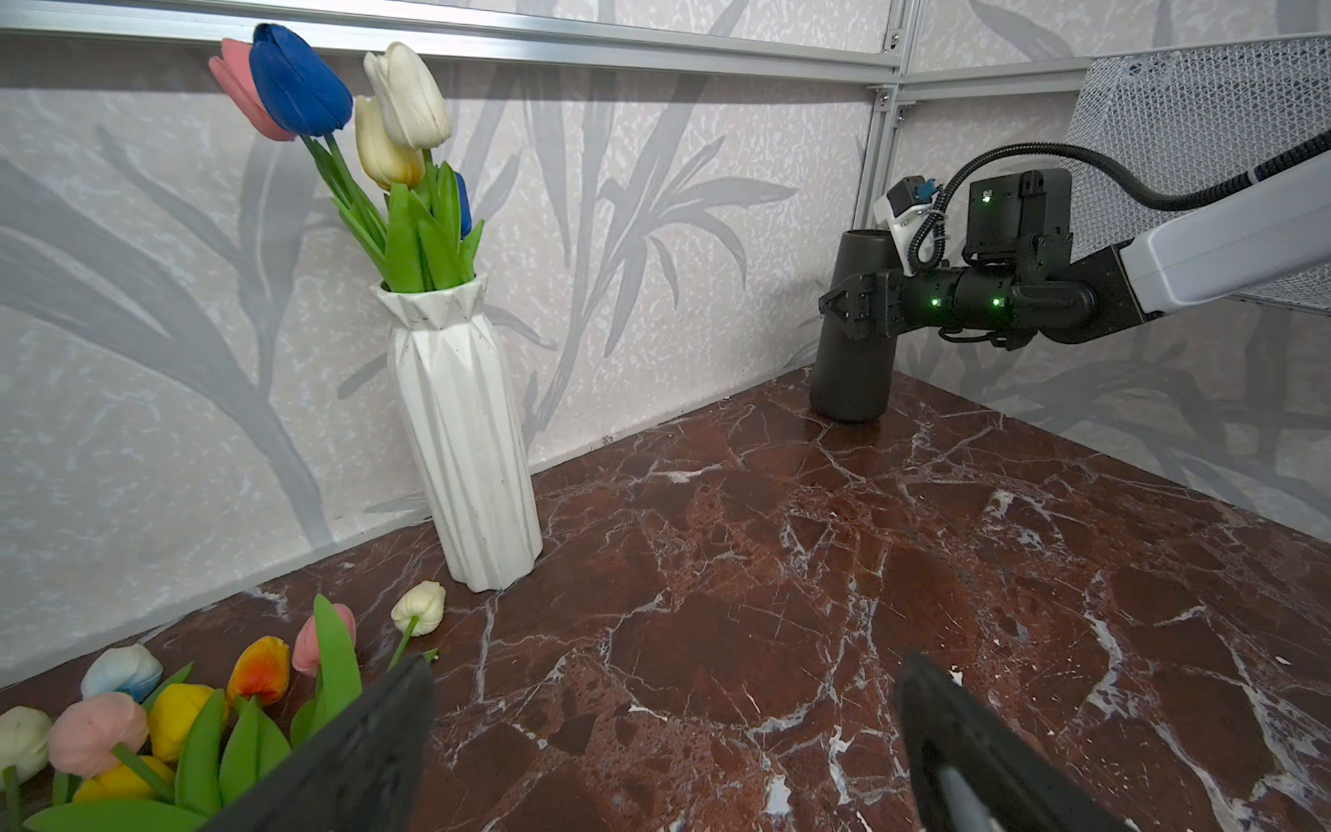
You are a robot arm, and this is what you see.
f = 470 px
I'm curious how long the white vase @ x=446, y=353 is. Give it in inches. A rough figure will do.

approx. 9 in

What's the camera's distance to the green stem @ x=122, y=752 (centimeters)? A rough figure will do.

approx. 26 cm

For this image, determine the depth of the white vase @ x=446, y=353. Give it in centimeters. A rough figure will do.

approx. 31 cm

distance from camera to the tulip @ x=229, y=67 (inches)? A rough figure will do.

approx. 10 in

